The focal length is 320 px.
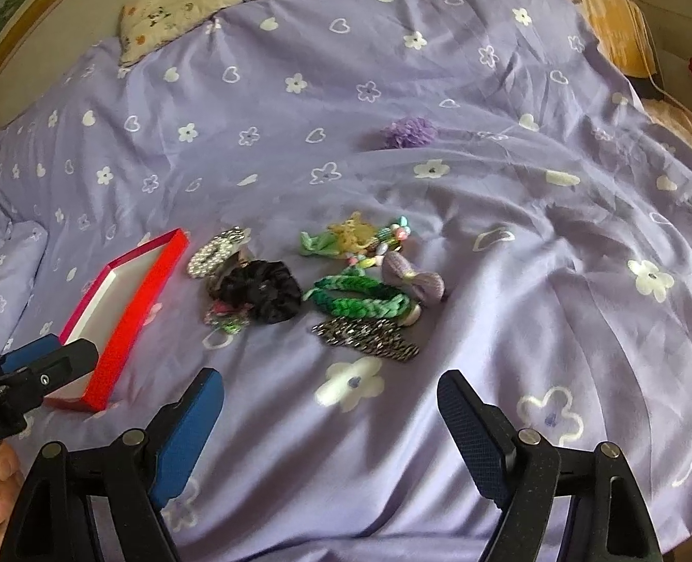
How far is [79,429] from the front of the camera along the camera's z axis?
0.186 m

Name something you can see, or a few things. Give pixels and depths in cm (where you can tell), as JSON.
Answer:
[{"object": "purple pom-pom tie", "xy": [407, 132]}, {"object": "green braided band", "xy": [358, 301]}, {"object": "metal chain", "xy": [365, 336]}, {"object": "lilac bow clip", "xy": [411, 277], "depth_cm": 20.4}, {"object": "green-and-yellow hair tie", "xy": [347, 239]}]

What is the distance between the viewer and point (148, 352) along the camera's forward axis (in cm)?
27.2

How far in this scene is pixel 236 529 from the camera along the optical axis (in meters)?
0.130

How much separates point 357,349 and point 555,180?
0.845 ft

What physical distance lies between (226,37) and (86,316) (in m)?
0.608

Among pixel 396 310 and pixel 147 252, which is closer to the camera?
pixel 396 310

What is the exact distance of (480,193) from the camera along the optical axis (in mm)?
279

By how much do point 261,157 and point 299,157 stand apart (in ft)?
0.276

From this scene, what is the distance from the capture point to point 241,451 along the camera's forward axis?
165 mm

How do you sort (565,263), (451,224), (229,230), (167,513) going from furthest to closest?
(229,230), (451,224), (565,263), (167,513)

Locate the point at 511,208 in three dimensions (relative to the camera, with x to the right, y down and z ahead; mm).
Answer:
(150, -66, 257)

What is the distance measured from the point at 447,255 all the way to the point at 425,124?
24.3 cm

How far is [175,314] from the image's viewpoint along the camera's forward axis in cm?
30.9

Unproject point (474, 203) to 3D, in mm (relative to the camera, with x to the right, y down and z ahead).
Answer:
(120, -72, 275)

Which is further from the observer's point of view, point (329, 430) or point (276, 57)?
point (276, 57)

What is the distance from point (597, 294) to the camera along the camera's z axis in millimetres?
168

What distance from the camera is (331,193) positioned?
369 millimetres
